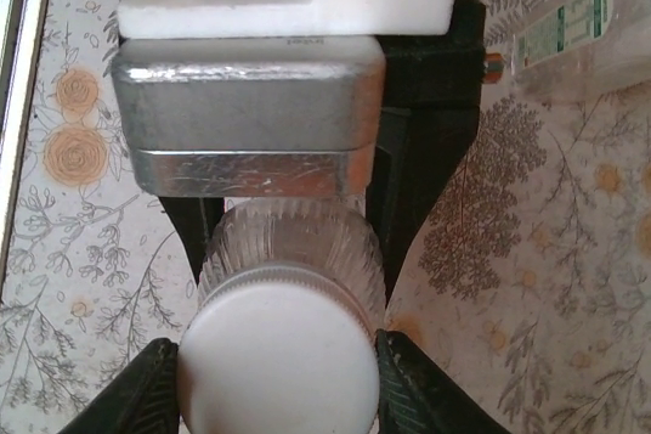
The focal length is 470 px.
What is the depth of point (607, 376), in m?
0.32
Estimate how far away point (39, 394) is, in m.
0.29
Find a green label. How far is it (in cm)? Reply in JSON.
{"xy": [579, 21], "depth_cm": 25.6}
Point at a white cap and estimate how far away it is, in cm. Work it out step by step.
Position in the image: (279, 370)
Endpoints: (179, 373), (378, 373)
Apparent size = 378 - 179 = 199 px
Actual size ≈ 3.8 cm
Depth = focal length * actual size / apparent size = 470 * 3.8 / 199 = 9.0 cm
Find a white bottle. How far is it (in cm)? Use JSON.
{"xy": [582, 48], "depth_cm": 25.6}
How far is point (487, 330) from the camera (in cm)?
31.7
